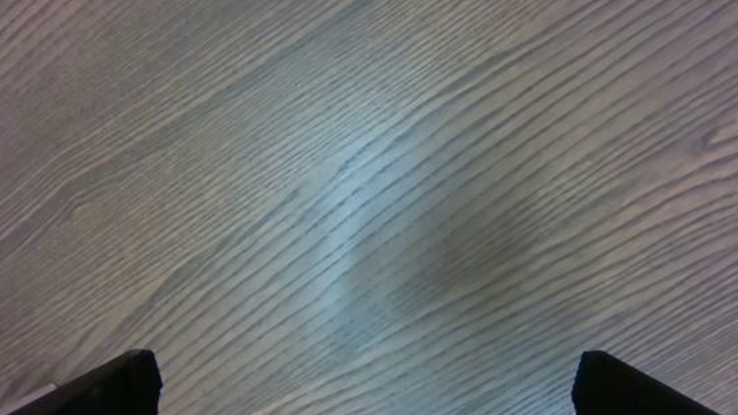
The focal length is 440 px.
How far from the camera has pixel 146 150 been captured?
32.0 centimetres

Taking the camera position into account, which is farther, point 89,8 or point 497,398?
point 89,8

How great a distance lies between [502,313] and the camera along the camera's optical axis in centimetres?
29.8

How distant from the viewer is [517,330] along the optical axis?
0.976 ft

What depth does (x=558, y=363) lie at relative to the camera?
0.970 feet

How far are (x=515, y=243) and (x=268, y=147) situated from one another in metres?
0.184

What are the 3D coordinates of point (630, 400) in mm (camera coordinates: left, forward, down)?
(-45, 75, 33)

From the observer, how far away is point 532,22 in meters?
0.294

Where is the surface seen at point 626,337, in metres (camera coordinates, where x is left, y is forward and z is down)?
(-0.172, 0.291, 0.087)

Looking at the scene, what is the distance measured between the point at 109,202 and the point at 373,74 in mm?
218

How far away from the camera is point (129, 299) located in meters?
0.323

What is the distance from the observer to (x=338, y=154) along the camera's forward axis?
307 millimetres

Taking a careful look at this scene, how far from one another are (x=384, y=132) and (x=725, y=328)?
258 mm

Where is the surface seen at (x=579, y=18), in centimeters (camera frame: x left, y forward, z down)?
(-13.9, 29.2, -12.5)

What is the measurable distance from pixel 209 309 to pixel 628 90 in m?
0.326

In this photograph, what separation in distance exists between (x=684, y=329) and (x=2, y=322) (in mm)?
499

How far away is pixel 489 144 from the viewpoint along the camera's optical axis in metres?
0.298

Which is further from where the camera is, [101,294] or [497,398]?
[101,294]

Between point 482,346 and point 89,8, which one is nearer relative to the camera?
point 482,346

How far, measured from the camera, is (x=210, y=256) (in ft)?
1.039

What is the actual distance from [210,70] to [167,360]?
217mm
